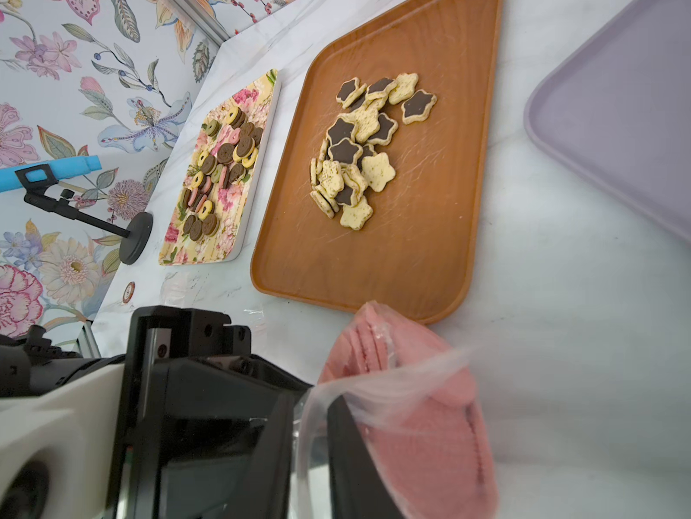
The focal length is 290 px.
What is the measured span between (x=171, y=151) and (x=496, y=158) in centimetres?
74.7

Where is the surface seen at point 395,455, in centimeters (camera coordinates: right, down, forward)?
(1.8, 7.0, 11.7)

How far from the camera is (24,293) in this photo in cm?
52.3

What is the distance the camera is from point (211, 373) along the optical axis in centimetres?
11.2

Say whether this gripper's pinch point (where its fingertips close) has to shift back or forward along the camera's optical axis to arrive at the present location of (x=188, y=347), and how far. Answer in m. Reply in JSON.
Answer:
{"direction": "forward", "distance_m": 0.039}

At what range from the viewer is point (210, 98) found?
58.9 cm

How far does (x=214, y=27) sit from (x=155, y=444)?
2.852 feet

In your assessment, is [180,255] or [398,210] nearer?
[398,210]

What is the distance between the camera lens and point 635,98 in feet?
0.60

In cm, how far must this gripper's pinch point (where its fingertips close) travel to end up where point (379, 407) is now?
2.9

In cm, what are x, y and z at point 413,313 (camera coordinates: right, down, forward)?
(4.6, 3.5, 21.4)

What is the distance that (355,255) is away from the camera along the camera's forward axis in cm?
25.7

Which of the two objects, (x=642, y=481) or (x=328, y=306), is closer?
(x=642, y=481)

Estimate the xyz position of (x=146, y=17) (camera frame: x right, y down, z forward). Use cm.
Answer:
(-45.0, -50.8, 58.2)

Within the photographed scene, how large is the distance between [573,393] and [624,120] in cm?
14.4

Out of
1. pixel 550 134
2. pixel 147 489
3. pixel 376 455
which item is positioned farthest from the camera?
pixel 550 134

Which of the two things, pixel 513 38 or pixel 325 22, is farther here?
pixel 325 22

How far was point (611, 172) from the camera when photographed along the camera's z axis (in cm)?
18.0

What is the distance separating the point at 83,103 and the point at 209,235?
0.47 m

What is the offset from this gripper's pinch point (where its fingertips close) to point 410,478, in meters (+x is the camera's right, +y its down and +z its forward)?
(0.037, 0.034, 0.027)

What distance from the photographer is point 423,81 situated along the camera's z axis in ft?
0.90

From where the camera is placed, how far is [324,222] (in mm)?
289

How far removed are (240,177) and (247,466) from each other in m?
0.39

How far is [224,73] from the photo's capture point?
0.59m

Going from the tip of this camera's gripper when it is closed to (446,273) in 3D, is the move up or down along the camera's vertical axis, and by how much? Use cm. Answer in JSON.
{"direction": "up", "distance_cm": 3.9}

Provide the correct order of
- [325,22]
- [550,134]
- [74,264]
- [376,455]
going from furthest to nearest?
1. [74,264]
2. [325,22]
3. [550,134]
4. [376,455]

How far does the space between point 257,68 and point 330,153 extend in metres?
0.36
